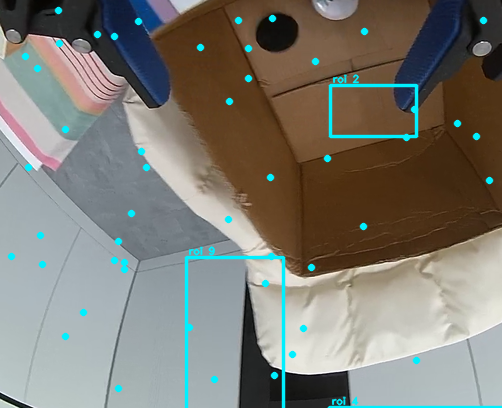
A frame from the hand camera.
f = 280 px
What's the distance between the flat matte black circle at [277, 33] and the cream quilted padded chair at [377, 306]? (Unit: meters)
0.455 m.
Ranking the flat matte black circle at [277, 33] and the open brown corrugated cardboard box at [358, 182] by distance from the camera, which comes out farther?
The open brown corrugated cardboard box.
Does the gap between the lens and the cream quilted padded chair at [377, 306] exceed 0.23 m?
Yep.
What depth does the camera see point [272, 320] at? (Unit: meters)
0.469 m.
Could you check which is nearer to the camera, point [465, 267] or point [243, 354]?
Point [465, 267].
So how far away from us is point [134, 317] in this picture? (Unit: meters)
1.306 m.
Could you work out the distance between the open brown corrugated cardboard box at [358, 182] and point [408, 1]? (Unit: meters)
0.272 m.
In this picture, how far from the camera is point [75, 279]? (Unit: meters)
1.154 m.
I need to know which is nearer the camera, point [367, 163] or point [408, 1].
Point [408, 1].
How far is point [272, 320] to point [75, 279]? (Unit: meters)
1.140 m.
